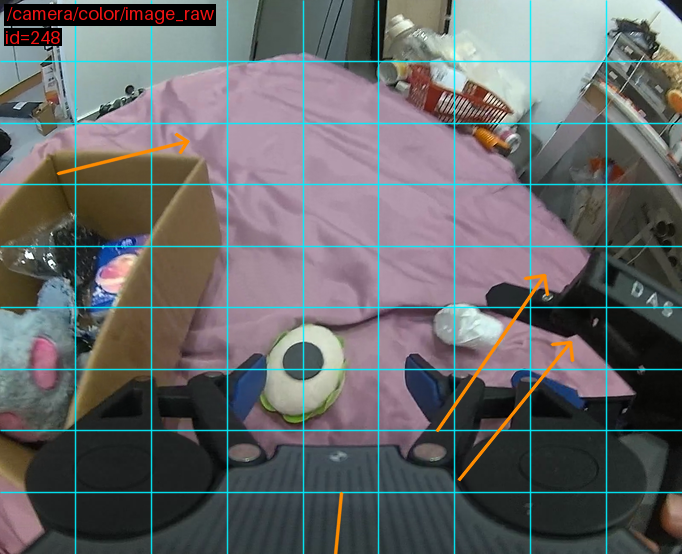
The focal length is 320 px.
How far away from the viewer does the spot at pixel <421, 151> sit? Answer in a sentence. From where the picture was taken, the spot at pixel <421, 151> is about 15.3 inches away.
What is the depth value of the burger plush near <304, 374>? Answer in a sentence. The camera sees the burger plush near <304, 374> at a depth of 6.8 inches.
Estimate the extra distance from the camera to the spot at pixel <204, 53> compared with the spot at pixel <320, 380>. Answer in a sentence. Relative to the spot at pixel <320, 380>, the spot at pixel <204, 53> is further back by 35.1 inches.
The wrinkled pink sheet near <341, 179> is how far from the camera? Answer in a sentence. The z-distance from the camera to the wrinkled pink sheet near <341, 179> is 12.5 inches.
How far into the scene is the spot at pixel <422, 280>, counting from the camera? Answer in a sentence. The spot at pixel <422, 280> lies at roughly 9.8 inches from the camera.
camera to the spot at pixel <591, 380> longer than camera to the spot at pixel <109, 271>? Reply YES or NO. YES
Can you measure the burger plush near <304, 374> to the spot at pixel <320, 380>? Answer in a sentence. Between the burger plush near <304, 374> and the spot at pixel <320, 380>, the distance is 0.4 inches.
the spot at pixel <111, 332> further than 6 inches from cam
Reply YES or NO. NO
